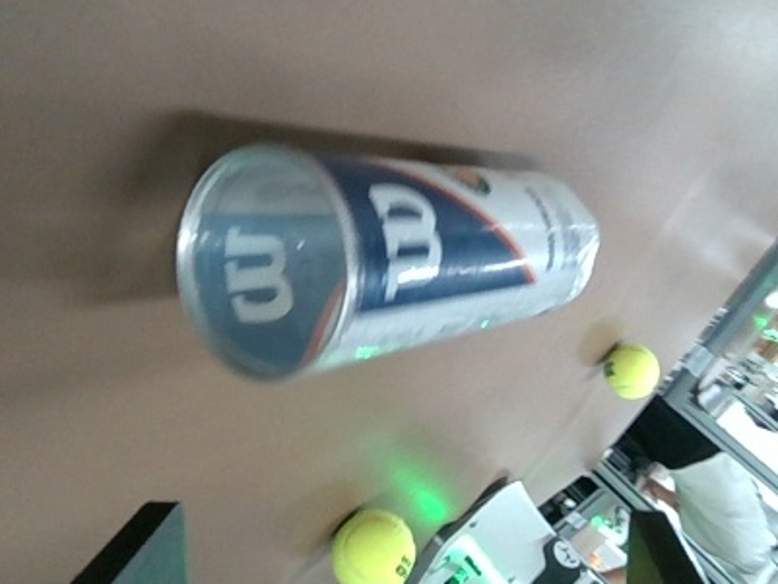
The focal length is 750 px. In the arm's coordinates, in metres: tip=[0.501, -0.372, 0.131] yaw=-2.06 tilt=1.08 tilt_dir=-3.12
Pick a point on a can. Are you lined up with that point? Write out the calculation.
Can: pixel (317, 259)
Going straight down, the gripper lands at: (93, 196)
Error right in the image: about 0.041 m
Error up in the image: about -0.022 m
Image right, in the arm's axes = (cos(yaw), sin(yaw)) = (cos(-2.06), sin(-2.06)) = (-0.470, -0.883)
Image up, in the arm's axes = (-sin(yaw), cos(yaw)) = (0.883, -0.470)
Move = error right * image right + error up * image up = 0.041 * (-0.470, -0.883) + (-0.022) * (0.883, -0.470) = (-0.039, -0.026) m
Goal = tip + move = (0.501, -0.372) + (-0.039, -0.026) = (0.462, -0.398) m
Length of the move = sqrt((-0.039)^2 + (-0.026)^2) = 0.047 m
Lined up (within 0.02 m)? 0.047 >= 0.02, so no
